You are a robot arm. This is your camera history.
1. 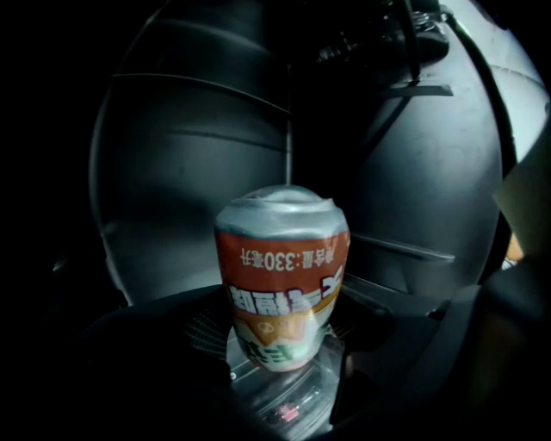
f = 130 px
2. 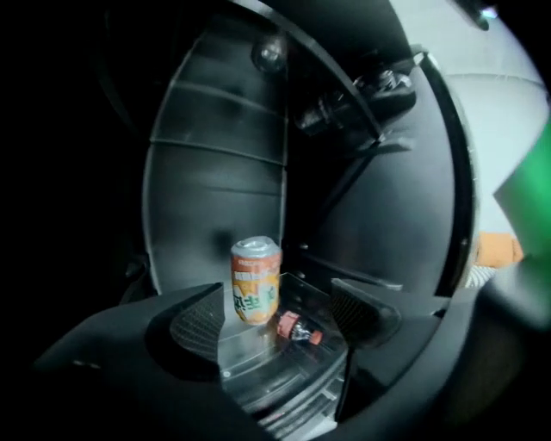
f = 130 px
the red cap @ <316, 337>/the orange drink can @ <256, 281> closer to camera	The orange drink can.
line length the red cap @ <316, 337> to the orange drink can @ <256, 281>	20.9 cm.
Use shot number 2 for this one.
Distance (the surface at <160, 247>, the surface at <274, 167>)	24.6 cm.
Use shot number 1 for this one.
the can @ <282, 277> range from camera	4.7 cm.
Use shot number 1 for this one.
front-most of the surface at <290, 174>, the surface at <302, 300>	The surface at <302, 300>.
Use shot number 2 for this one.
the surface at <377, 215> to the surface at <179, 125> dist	30.9 cm.
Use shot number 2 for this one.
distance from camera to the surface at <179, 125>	13.9 cm.
